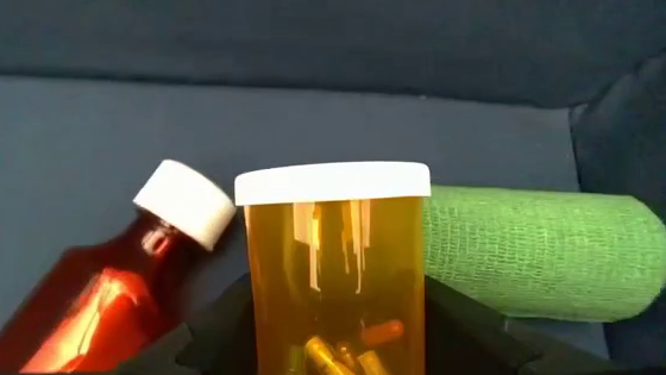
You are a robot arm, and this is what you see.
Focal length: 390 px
the white cap major axis length (inches): 1.7
camera depth of the orange pill bottle (inches): 3.1
viewer distance to the white cap (inches): 3.0
